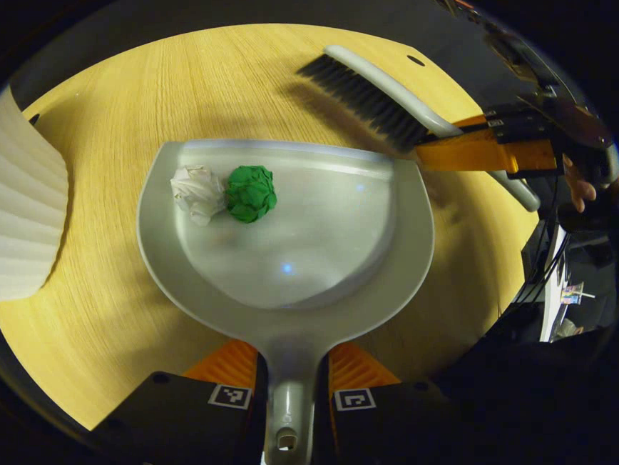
**How far back from the lens is the point at 305,107, in mm? Just the number.**
209

**How far away from the viewer does the point at 407,258 sit, in mm? Just the number.**
160

**what is distance of the point at 309,228 to the camera
Report lengths in mm. Just the number.**
179

**need distance the point at 426,246 to the point at 180,116
Report lengths in mm. Just the number.**
255

**Going by depth from the camera, is the point at 338,237 the nearer one relative to the point at 426,246? Yes or no?**
no

**Please tell me the depth of the point at 180,116 as seen from the camera. Report lengths in mm. Just the number.**
172

**Estimate how far the point at 396,114 lies from the point at 305,107 in the physical scene. Report lengths in mm. Just the number.**
102

**Depth estimate for the point at 396,114, please. Report lengths in mm. Just the number.**
154

